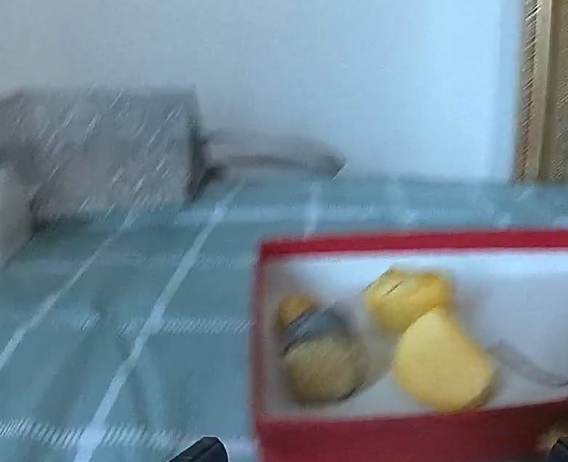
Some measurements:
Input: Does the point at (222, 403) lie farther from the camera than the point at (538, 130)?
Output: no
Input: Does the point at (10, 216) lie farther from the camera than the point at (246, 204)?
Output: no
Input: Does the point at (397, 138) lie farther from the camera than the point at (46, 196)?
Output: yes
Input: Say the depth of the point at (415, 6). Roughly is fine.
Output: 30 inches
